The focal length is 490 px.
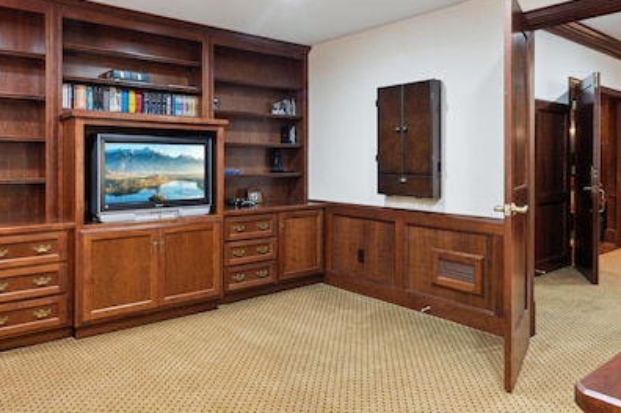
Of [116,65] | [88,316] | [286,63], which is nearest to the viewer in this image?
[88,316]

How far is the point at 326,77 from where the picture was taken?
4.79 meters

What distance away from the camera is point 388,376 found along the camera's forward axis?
2793mm

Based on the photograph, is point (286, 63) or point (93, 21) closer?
point (93, 21)

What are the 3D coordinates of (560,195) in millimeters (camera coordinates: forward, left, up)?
(5376, -2790, 127)

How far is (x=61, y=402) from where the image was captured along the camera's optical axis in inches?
99.2

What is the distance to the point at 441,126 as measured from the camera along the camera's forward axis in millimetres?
3766

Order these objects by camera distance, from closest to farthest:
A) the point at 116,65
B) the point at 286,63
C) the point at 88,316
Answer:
1. the point at 88,316
2. the point at 116,65
3. the point at 286,63

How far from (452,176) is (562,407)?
179 centimetres

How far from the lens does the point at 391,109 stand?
13.3 feet

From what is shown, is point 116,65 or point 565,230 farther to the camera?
point 565,230

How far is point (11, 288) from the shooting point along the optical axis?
3.18 m

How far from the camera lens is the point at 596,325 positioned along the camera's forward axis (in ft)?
11.7

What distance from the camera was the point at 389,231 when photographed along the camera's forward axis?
4205mm

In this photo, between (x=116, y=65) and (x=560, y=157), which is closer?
(x=116, y=65)

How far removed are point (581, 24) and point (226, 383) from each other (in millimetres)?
4402

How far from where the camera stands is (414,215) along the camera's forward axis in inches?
156

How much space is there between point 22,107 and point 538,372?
394 centimetres

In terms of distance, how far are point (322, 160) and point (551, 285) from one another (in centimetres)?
253

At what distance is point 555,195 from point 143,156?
4.27m

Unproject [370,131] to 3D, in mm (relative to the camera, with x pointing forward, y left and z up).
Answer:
(4365, -549, 684)

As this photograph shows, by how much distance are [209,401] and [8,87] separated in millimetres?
2747

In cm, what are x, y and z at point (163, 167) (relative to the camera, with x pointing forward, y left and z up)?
(385, 115, 31)
